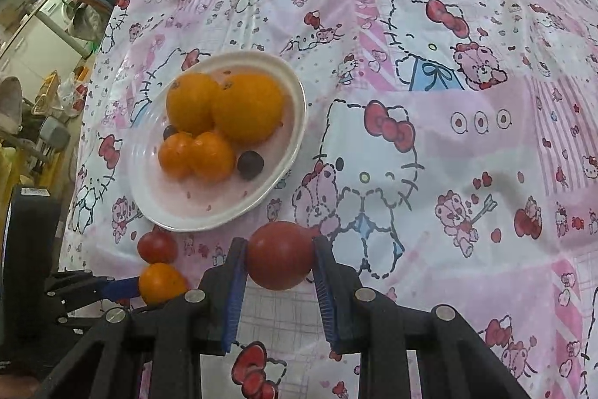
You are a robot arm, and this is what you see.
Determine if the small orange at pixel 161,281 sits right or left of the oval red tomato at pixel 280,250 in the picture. left
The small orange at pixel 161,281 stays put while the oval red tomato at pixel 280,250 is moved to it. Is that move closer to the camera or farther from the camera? farther
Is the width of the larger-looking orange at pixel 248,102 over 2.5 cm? yes
